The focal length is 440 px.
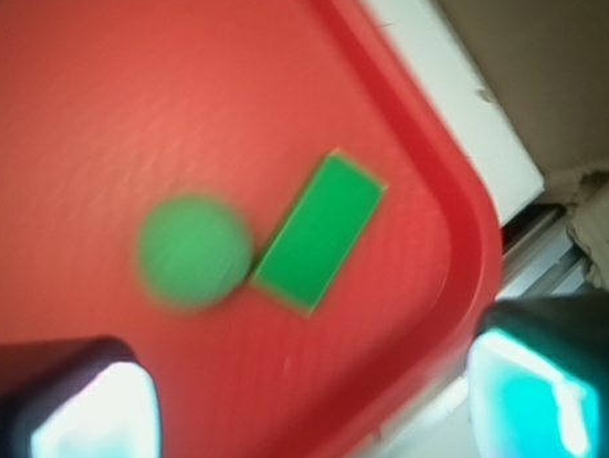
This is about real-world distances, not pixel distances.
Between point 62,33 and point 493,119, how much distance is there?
0.208 metres

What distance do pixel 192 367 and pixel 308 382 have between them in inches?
2.06

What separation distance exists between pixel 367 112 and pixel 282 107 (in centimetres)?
4.1

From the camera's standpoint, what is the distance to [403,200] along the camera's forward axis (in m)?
0.210

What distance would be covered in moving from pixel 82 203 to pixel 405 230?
0.146 m

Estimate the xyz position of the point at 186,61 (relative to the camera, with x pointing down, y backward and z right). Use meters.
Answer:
(-0.074, -0.190, -0.053)

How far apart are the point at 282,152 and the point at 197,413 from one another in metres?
0.122

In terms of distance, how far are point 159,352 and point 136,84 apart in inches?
4.56

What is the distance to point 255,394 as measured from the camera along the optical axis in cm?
19.6

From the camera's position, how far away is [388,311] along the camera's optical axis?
0.687 ft

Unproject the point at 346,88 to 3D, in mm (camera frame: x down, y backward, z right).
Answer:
(-67, -204, 20)

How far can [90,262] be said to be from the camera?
0.183m

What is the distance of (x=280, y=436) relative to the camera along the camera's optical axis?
197mm

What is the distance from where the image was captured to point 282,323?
199 mm

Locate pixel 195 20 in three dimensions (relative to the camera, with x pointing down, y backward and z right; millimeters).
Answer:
(-93, -190, -49)

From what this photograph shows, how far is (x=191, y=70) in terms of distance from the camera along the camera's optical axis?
19.1 cm

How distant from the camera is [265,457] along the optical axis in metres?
0.194

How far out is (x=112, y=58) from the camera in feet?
0.603
